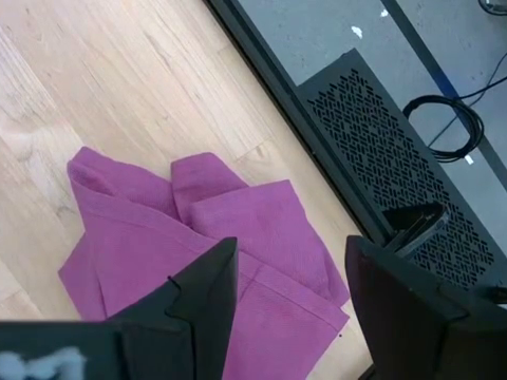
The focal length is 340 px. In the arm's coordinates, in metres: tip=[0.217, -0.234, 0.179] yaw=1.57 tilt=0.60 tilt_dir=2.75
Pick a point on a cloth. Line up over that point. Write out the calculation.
Cloth: at (184, 243)
Going straight down, the gripper lands at: (215, 254)
Offset right in the image ~ -0.028 m
Offset up in the image ~ 0.008 m
Image right, in the arm's axes = (cos(yaw), sin(yaw)) = (cos(1.57), sin(1.57)) = (0.001, 1.000)
Image up, in the arm's axes = (-sin(yaw), cos(yaw)) = (-1.000, 0.001)
Move = offset right * image right + offset up * image up = -0.028 * (0.001, 1.000) + 0.008 * (-1.000, 0.001) = (-0.008, -0.028) m
New position = tip + move = (0.217, -0.234) + (-0.008, -0.028) = (0.209, -0.262) m
Length of the move = sqrt((-0.008)**2 + (-0.028)**2) = 0.029 m
Already lined up (within 0.02 m)? 0.029 >= 0.02, so no
